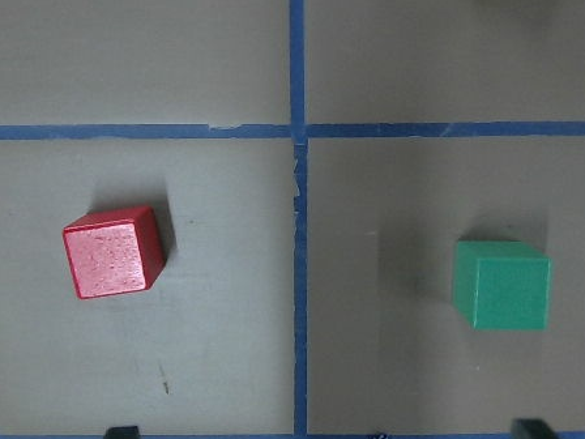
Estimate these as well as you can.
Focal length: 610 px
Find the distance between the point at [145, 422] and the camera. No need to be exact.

466 millimetres

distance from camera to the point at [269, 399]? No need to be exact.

465 millimetres

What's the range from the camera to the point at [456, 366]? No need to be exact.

463 millimetres

